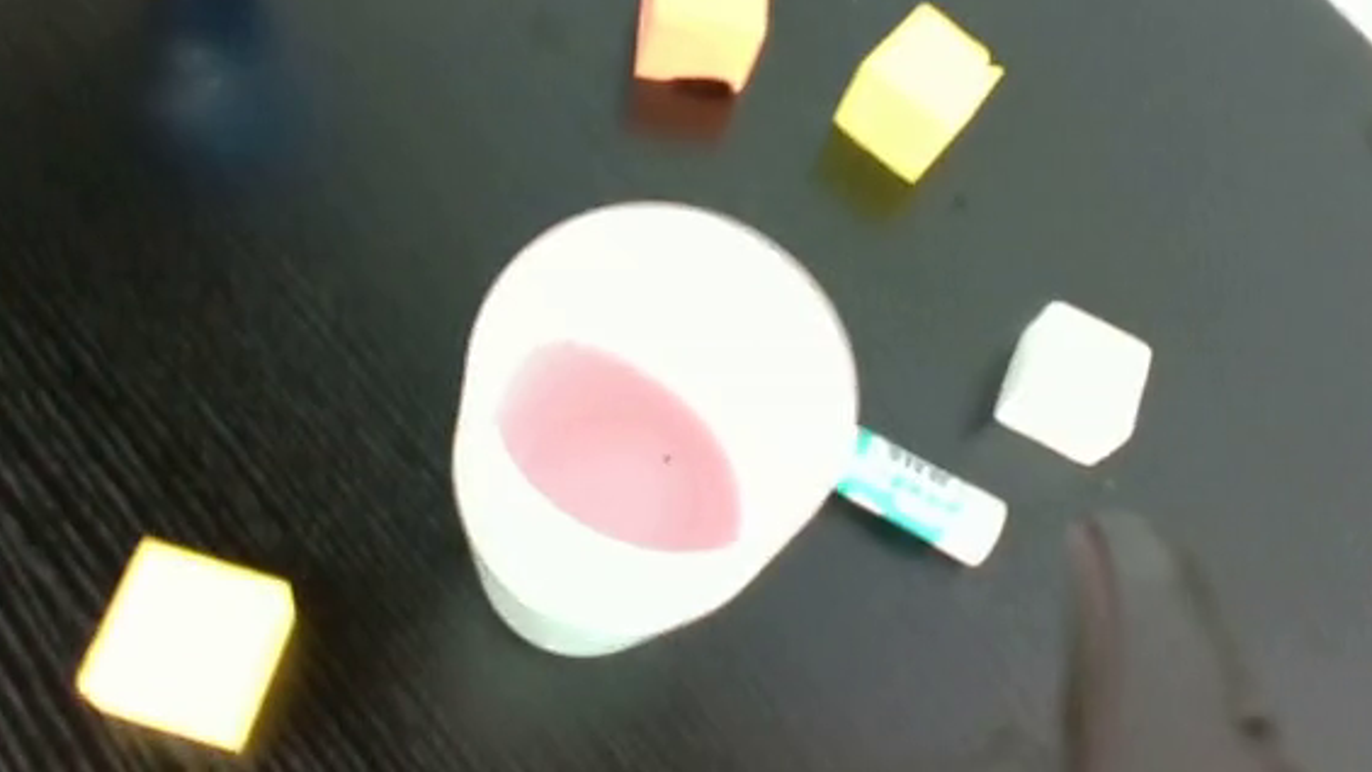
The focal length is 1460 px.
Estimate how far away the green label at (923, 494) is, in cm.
44.0
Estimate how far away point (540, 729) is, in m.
0.38
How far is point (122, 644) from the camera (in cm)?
33.1
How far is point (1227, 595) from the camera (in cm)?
44.3
